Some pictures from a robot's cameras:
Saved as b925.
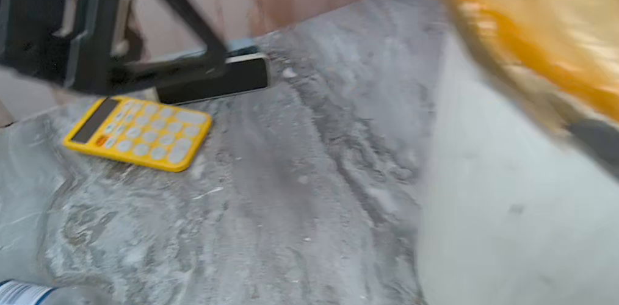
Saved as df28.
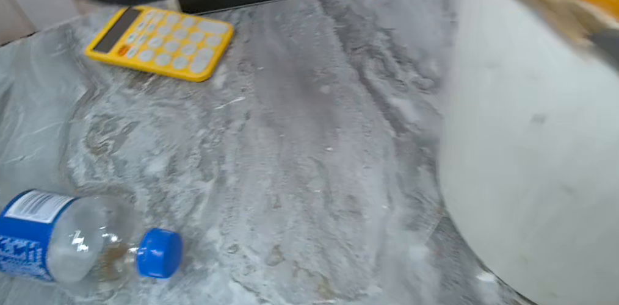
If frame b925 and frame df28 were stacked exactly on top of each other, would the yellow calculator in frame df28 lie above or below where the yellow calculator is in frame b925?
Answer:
above
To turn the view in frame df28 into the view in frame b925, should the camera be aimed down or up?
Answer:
up
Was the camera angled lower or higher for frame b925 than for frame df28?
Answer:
higher
